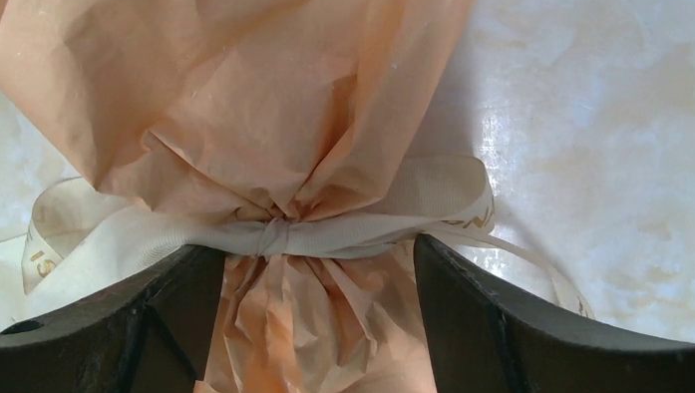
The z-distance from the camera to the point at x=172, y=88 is 12cm.
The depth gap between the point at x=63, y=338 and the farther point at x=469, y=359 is 3cm.
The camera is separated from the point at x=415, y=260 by 15cm.
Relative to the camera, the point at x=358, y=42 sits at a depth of 13cm.
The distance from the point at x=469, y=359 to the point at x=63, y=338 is 8cm.
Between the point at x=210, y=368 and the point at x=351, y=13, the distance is 12cm.
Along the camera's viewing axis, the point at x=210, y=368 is 14cm out.
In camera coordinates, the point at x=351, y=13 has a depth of 12cm.
